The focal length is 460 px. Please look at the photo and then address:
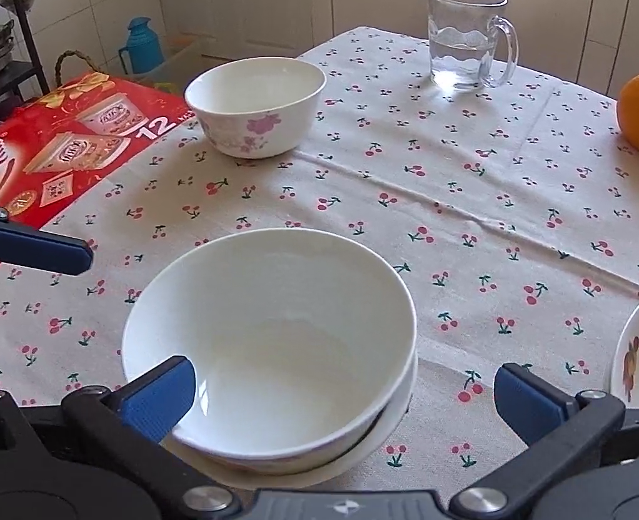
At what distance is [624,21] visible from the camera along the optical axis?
812mm

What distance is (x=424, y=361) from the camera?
23.2 cm

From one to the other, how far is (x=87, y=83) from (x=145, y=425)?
639 mm

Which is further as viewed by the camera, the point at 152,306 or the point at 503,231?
the point at 503,231

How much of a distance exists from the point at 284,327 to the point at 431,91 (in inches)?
13.34

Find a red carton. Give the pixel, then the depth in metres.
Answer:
[49,139], 0.494 metres

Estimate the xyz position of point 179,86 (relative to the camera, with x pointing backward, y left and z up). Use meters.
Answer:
(-1.596, 0.526, 0.642)

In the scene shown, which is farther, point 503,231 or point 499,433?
point 503,231

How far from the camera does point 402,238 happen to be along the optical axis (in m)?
0.30

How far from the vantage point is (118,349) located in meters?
0.25

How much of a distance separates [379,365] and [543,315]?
0.14 metres

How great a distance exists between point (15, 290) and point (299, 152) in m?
0.24

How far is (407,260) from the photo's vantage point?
0.923 feet

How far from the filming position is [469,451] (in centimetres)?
19.6

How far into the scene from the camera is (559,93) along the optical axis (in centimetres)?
43.1

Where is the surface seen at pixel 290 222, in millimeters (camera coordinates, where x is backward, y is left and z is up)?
(-315, 20, 25)

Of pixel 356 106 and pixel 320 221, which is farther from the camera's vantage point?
pixel 356 106

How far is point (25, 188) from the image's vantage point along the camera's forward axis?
1.398 ft
